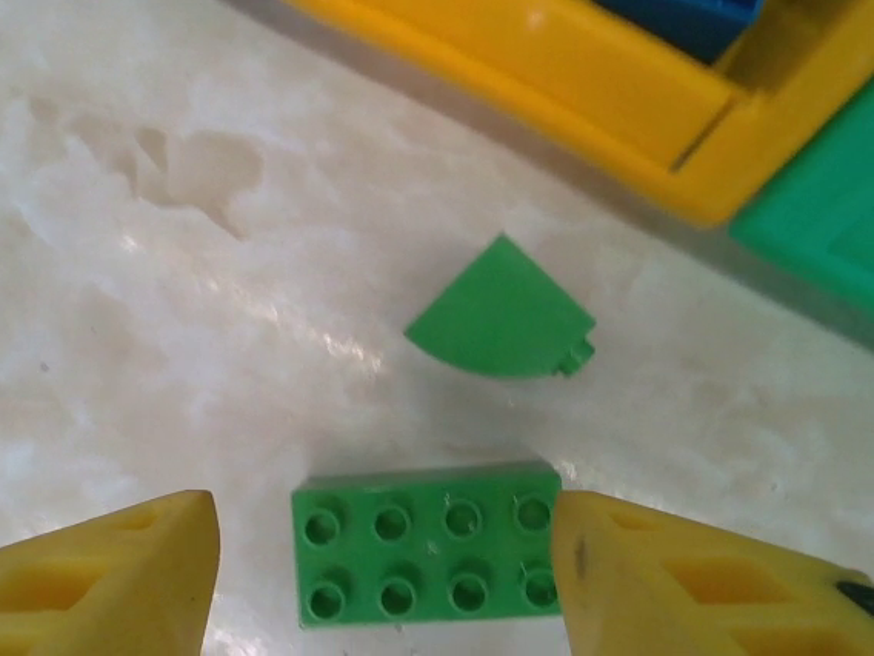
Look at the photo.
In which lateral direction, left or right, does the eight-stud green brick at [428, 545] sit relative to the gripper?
Looks like right.
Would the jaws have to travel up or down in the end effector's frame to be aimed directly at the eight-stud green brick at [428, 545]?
The gripper should go down.
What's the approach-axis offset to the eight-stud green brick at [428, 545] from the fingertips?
About 3.0 centimetres, forward only.
